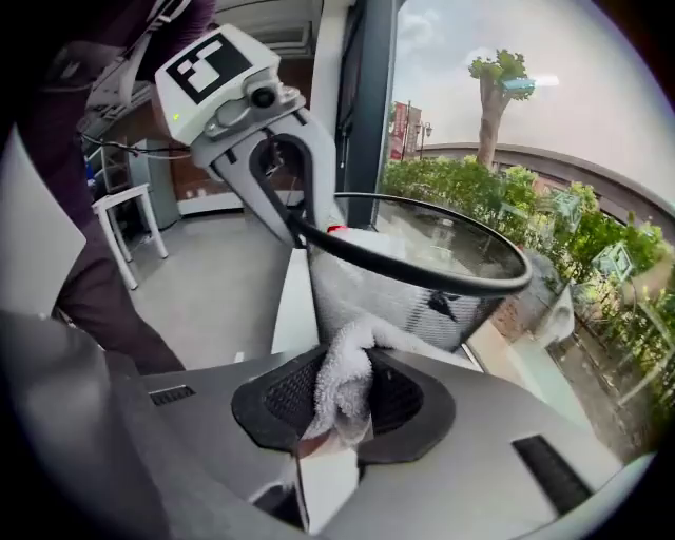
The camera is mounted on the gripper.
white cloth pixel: 343,370
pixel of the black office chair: black office chair not visible
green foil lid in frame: no
